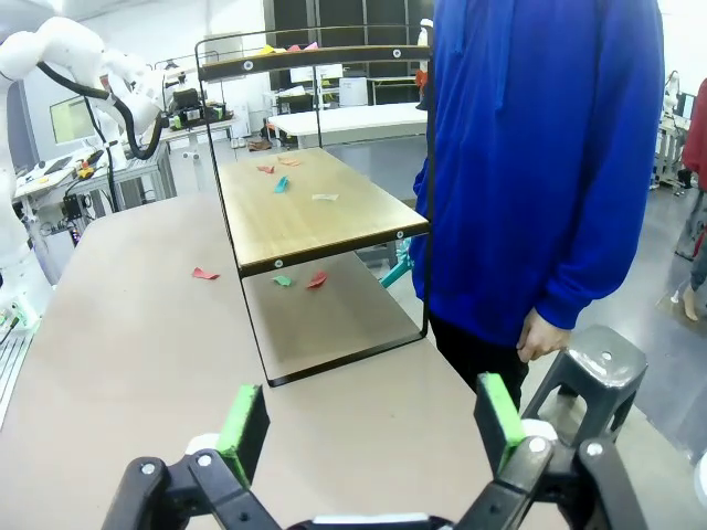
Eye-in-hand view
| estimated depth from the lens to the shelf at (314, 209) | 45.9 cm |
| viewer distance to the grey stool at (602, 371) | 92.8 cm |
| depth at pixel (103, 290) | 63.9 cm |
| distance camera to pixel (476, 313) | 62.9 cm |
